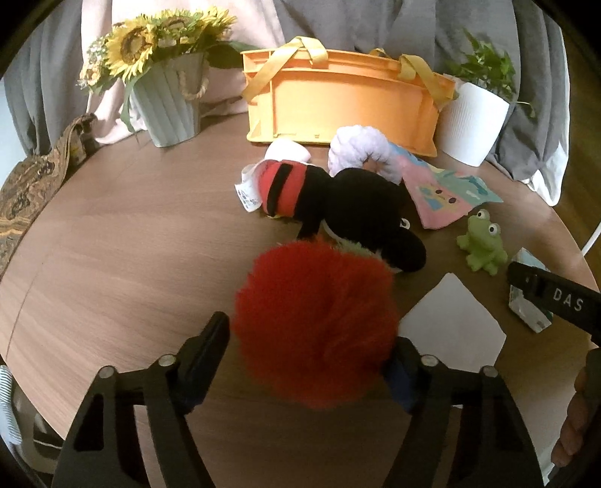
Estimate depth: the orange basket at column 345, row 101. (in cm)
25.1 cm
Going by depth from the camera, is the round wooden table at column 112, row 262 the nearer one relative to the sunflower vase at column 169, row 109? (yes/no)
Yes
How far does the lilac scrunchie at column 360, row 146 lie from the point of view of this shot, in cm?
17.6 cm
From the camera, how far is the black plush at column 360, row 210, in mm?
150 mm
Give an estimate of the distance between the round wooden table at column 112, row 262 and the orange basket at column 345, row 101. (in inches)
12.9 in
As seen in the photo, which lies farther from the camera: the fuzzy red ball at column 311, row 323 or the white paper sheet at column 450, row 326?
The white paper sheet
